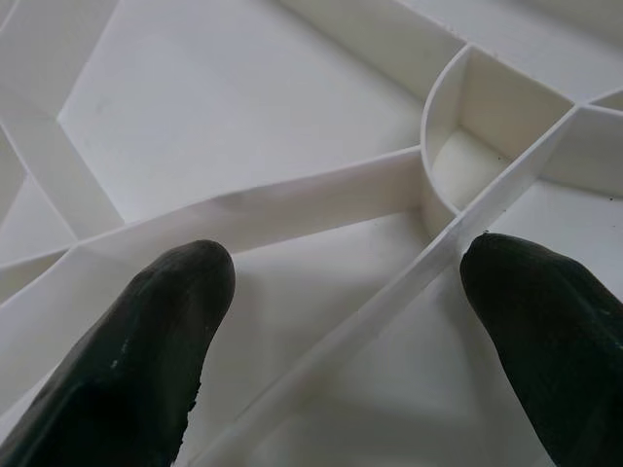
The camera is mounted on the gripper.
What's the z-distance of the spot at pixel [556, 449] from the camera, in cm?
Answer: 6.6
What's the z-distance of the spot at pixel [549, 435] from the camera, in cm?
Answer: 6.7
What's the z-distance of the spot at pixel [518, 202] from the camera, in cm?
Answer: 10.8
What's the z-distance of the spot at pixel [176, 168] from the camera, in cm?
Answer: 14.9
